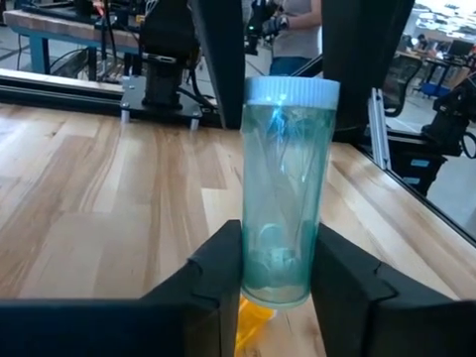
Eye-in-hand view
The pale green bottle has a width of 0.022 meters.
The estimate for the length of the pale green bottle is 0.063 meters.
The pale green bottle sits 0.087 meters from the camera.
